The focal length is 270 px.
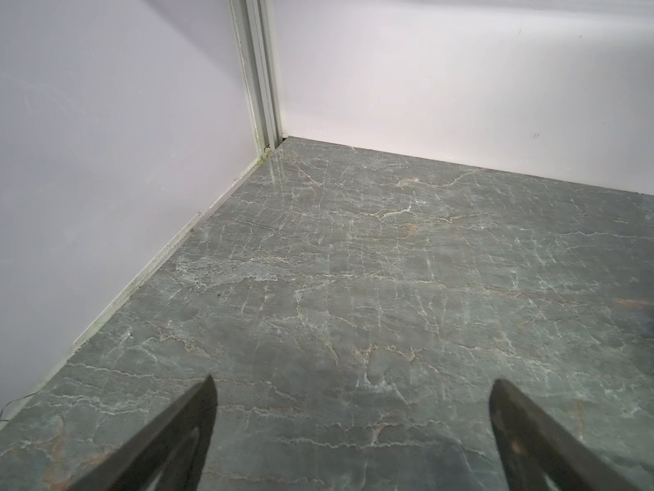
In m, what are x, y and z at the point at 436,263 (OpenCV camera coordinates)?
(0.107, 0.017, 0.261)

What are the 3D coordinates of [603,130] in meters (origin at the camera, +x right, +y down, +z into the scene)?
(0.349, -0.136, 0.321)

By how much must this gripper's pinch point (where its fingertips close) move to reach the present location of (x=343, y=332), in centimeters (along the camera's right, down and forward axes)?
(0.8, 1.4, 12.3)

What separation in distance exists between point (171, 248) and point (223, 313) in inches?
5.23

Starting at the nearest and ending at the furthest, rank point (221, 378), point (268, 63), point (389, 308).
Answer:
1. point (221, 378)
2. point (389, 308)
3. point (268, 63)

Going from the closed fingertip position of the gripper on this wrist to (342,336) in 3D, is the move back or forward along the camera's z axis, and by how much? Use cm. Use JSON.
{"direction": "forward", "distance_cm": 12.0}

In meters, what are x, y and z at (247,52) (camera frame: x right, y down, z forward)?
(-0.109, -0.253, 0.392)

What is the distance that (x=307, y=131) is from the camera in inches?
18.48

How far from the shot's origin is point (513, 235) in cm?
28.4

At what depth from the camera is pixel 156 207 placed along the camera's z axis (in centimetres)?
30.3

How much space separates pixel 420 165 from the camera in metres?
0.387

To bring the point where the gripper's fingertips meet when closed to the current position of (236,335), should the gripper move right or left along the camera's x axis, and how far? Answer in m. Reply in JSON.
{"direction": "left", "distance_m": 0.075}

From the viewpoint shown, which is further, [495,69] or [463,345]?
[495,69]

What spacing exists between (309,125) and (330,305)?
328mm

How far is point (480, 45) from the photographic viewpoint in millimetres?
318

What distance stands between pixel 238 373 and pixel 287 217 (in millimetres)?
165

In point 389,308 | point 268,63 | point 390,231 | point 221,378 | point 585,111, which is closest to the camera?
point 221,378

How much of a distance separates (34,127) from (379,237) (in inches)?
10.91

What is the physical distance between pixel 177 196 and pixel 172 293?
0.124 meters

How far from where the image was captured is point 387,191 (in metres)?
0.345

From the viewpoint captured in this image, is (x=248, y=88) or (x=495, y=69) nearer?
(x=495, y=69)

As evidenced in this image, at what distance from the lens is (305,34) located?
0.380m

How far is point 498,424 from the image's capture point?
8.5 cm

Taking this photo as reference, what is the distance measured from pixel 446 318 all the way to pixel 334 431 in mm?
117

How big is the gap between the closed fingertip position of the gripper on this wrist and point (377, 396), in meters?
0.104

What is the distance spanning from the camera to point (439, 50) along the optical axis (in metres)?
0.336
